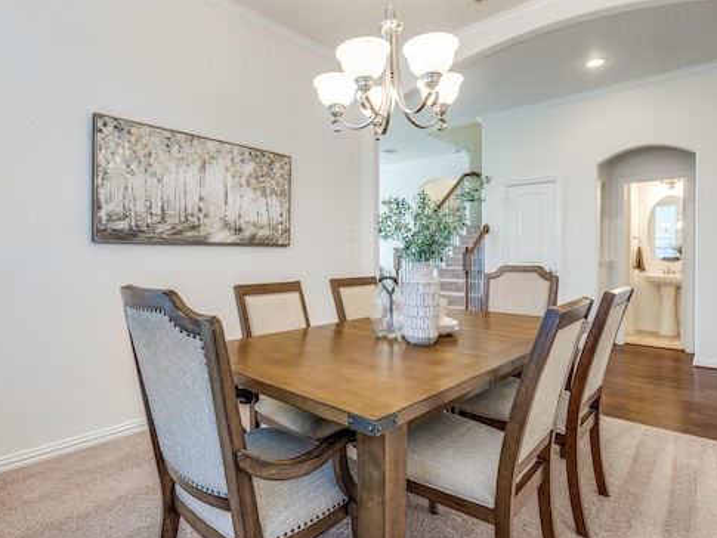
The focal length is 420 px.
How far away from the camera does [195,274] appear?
2.79 m

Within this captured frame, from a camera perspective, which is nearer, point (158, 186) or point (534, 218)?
point (158, 186)

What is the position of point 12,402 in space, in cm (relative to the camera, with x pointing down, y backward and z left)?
(67, -208, 174)

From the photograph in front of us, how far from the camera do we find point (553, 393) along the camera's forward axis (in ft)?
4.32

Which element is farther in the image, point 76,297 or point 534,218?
point 534,218

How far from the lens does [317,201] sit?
3.60 meters

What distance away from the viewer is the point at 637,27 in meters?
3.41

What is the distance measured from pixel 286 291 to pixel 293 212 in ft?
4.04

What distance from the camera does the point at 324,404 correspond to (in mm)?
1066

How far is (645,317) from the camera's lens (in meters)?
5.98

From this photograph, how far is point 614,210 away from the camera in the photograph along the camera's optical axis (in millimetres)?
5382

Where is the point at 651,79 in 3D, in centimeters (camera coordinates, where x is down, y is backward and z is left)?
(-199, -443, -305)

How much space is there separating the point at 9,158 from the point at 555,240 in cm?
511

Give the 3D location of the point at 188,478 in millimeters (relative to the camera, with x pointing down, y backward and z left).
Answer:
(545, -1106, 446)

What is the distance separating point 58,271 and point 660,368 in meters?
5.00

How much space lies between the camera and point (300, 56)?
3.46m

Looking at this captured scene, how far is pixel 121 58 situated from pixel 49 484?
2302 mm

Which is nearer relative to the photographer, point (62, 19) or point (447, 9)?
point (62, 19)

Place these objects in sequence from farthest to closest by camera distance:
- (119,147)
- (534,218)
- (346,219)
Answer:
(534,218) > (346,219) > (119,147)

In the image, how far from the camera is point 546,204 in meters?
5.14

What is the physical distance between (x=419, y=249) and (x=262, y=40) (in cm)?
248

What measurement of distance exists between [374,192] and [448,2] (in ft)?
5.40

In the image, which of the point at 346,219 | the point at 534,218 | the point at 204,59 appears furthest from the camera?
the point at 534,218
